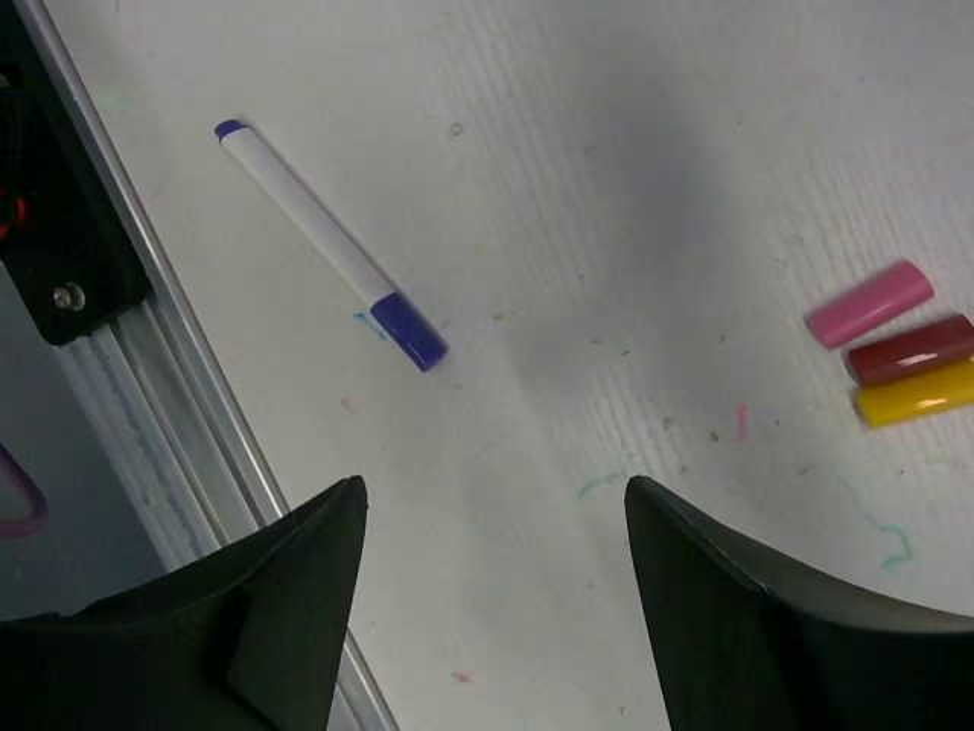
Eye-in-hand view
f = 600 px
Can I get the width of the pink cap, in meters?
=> It measures about 0.012 m.
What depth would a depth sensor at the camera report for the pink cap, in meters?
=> Looks like 0.164 m.
